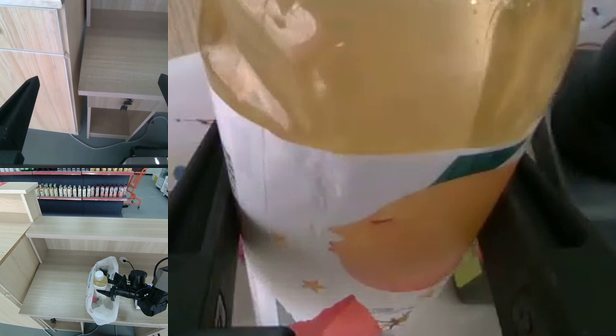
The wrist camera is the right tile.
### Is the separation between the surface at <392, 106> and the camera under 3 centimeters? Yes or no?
no

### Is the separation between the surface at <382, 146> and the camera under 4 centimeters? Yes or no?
no

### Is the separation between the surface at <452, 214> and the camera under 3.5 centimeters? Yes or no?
no

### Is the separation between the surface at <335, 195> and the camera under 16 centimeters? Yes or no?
yes

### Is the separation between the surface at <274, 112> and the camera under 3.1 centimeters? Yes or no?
no

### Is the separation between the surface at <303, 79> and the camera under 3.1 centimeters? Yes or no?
no

